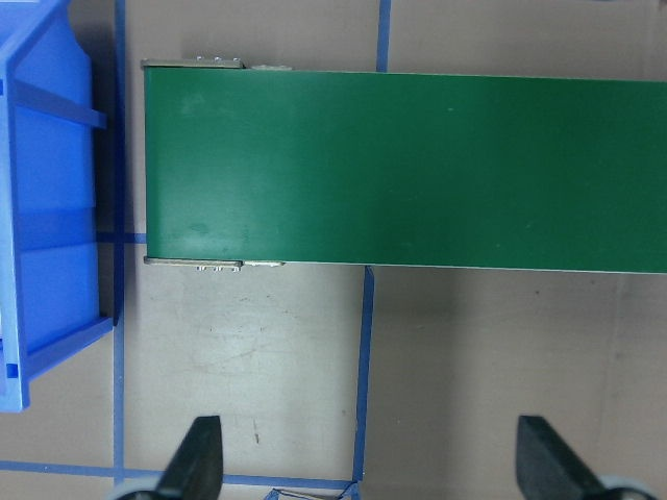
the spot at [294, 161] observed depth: 15.1 inches
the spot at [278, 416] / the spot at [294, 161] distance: 10.0 inches
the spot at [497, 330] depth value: 18.4 inches
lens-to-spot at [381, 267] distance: 18.2 inches
